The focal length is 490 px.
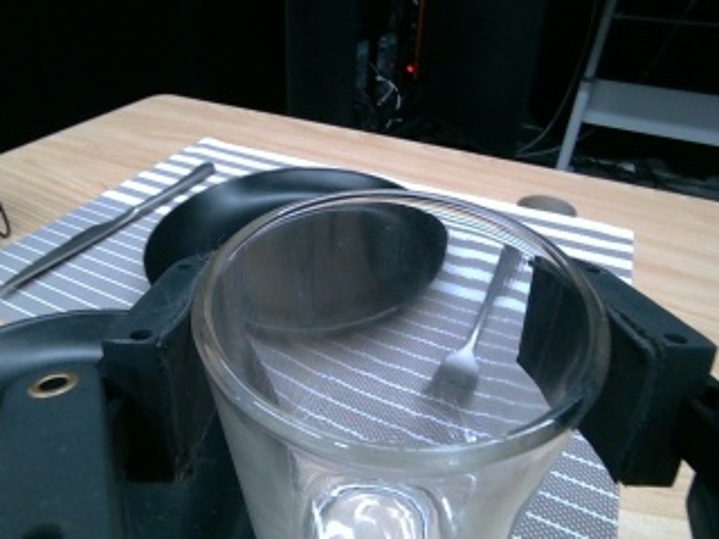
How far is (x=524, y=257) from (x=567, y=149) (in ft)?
5.855

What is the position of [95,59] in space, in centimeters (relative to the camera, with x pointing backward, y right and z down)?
(-124.5, -69.2, -55.1)

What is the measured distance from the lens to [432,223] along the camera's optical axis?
4.39 inches

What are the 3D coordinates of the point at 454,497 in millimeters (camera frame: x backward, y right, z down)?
(-61, 12, 29)

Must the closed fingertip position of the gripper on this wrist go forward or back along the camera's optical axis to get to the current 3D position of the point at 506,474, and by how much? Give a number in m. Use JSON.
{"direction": "back", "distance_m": 0.051}

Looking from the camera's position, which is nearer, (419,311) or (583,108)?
(419,311)

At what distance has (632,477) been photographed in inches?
3.03

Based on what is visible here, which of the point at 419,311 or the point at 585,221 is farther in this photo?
the point at 585,221

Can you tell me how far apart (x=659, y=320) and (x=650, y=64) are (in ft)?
6.355

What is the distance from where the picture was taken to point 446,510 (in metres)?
0.063

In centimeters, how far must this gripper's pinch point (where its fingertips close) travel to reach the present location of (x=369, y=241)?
1.4

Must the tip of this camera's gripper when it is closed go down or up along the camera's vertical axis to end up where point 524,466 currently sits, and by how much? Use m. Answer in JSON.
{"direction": "down", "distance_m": 0.018}

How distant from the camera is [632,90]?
5.129 feet

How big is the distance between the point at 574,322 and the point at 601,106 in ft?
5.890

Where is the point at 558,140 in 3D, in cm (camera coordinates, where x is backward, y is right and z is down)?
(-187.9, 75.4, -49.2)

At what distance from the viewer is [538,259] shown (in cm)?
9.4

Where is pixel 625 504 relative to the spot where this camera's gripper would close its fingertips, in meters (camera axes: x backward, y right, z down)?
(-0.109, 0.114, 0.099)

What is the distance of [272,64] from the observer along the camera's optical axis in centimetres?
141.9

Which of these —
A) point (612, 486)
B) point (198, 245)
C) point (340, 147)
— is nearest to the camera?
point (612, 486)

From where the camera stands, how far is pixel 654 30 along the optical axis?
1583 mm

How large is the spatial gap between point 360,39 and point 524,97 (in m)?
0.583

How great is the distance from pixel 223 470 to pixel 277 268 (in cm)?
14.6

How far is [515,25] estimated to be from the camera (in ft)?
4.832

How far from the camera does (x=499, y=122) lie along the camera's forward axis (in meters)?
1.644

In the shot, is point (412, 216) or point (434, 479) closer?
point (434, 479)

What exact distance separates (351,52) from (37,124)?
0.885 meters

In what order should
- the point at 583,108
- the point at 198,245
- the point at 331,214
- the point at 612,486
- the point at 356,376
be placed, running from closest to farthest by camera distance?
the point at 331,214, the point at 356,376, the point at 612,486, the point at 198,245, the point at 583,108
